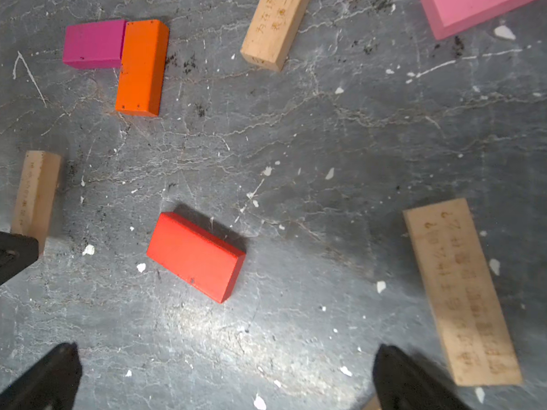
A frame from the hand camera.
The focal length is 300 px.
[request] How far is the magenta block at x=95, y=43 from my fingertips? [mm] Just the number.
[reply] 227
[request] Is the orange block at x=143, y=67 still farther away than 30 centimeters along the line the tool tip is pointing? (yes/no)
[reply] No.
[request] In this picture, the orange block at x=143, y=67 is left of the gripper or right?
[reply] left
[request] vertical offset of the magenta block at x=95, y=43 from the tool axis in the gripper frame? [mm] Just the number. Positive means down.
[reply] -74
